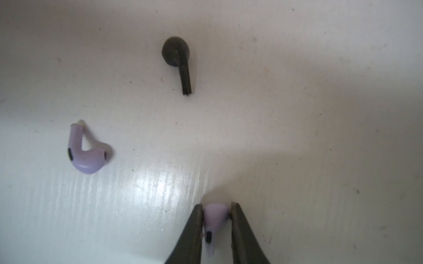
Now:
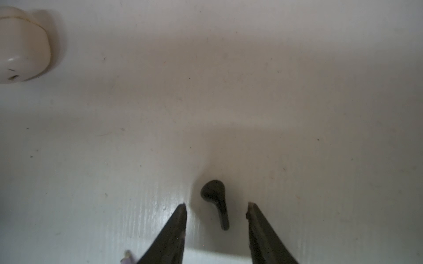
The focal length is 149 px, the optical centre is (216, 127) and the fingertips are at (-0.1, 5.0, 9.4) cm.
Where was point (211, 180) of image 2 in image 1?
[173, 35]
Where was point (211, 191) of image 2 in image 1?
[174, 48]
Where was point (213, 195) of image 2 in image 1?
[176, 53]
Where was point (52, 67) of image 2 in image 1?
out of view
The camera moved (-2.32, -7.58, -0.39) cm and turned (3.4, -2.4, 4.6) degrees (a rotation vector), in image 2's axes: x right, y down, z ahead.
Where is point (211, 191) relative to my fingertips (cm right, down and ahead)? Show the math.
Same point in image 1: (174, 48)
Lens distortion: small
Corrected for the turn = (174, 48) rotated by (-3.4, 2.4, -4.6) degrees = (176, 63)
Shift in y = 63 - 191 = -128 px
Pixels from centre = 63 - 127 = -64 px
Depth = (focal length * move down - pixels from centre * move ahead) / shift = (149 * (-7.58) - (-64) * (-0.39)) / (-128) = (-1129.42 - 24.96) / (-128) = -1154.38 / (-128) = 9.0 cm
Right of the camera: about -0.3 cm
Down from the camera: about 3.6 cm
Offset = (right, down, depth) - fingertips = (-0.3, 3.6, 9.0) - (-0.1, 5.0, 9.4) = (-0.2, -1.4, -0.4) cm
Between the fingers? maybe
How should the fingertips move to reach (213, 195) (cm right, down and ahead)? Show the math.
Same point in image 1: (176, 53)
Lens distortion: small
Corrected for the turn = (176, 53) rotated by (-3.4, 2.4, -4.6) degrees = (178, 67)
Shift in y = 67 - 195 = -128 px
Pixels from centre = 67 - 127 = -60 px
Depth = (focal length * move down - pixels from centre * move ahead) / shift = (149 * (-7.58) - (-60) * (-0.39)) / (-128) = (-1129.42 - 23.4) / (-128) = -1152.82 / (-128) = 9.0 cm
Right of the camera: about -0.2 cm
Down from the camera: about 3.8 cm
Offset = (right, down, depth) - fingertips = (-0.2, 3.8, 9.0) - (-0.1, 5.0, 9.4) = (-0.1, -1.2, -0.4) cm
Between the fingers? maybe
